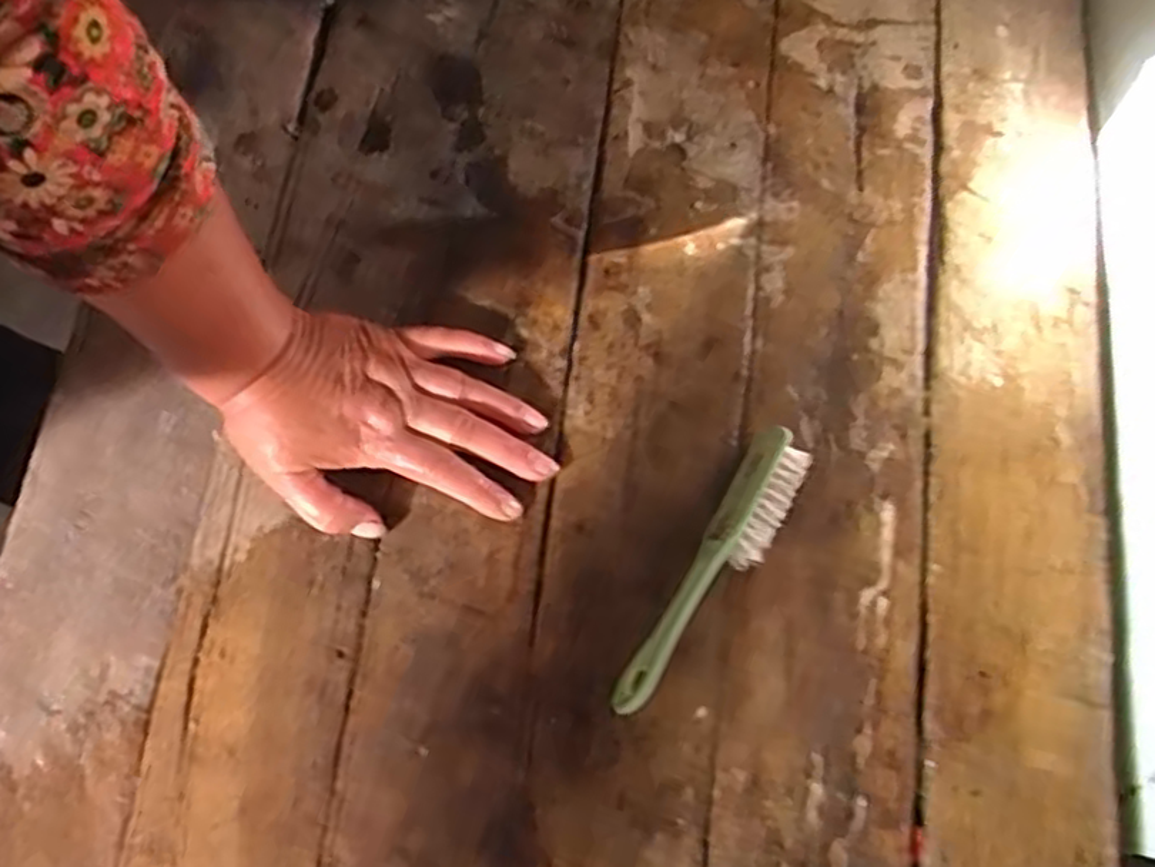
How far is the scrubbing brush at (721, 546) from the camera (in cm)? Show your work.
Edge pixels: (791, 430), (634, 713)
Physical span across the view: about 15.9 cm
Span in the image = sqrt((791 - 634)^2 + (713 - 430)^2) = 324 px
Focal length: about 900 px
Depth = focal length * physical span / span in the image = 900 * 15.9 / 324 = 44.2 cm
